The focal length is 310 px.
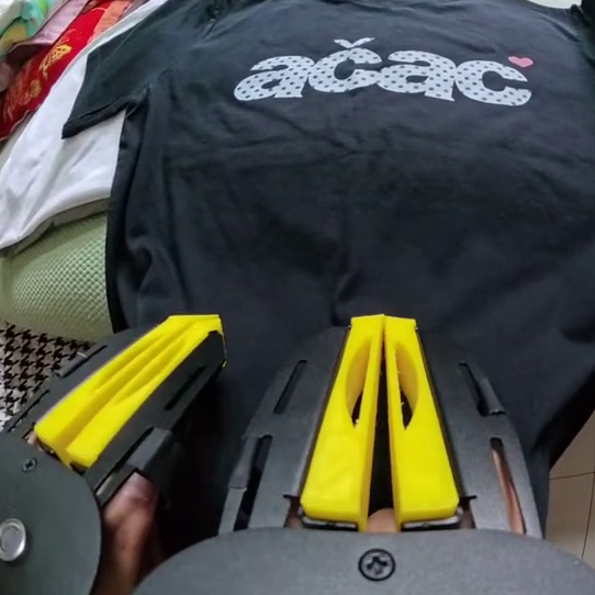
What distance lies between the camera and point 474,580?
0.031 metres

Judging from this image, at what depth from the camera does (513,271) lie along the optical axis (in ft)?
0.597

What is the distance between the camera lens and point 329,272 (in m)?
0.228

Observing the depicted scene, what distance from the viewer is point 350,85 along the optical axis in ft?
0.930

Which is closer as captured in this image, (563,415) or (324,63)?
(563,415)

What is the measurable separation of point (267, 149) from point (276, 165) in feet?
0.077

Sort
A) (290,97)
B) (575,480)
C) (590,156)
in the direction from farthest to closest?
1. (575,480)
2. (290,97)
3. (590,156)

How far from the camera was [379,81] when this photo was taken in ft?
0.910

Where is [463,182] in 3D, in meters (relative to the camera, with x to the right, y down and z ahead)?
(0.126, -0.096, 0.212)

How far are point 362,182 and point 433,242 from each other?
0.252 feet

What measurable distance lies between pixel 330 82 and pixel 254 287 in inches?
9.20

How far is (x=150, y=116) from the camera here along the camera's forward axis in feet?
1.090

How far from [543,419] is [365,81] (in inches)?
13.87

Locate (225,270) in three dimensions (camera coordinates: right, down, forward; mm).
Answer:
(-60, -23, 257)

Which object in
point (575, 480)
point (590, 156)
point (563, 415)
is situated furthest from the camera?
point (575, 480)

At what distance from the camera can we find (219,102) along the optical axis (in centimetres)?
32.3

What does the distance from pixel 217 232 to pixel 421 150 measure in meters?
0.187

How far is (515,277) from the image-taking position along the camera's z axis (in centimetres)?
18.0

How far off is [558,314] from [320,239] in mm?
187

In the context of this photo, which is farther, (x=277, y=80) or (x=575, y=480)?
(x=575, y=480)

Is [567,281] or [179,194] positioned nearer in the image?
[567,281]

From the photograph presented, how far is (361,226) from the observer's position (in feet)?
0.753

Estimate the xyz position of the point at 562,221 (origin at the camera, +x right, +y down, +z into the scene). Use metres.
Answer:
(0.202, -0.069, 0.177)
